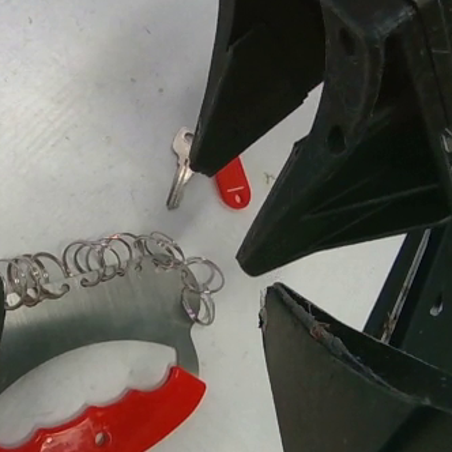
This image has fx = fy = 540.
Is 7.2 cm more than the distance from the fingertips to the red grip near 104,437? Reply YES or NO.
NO

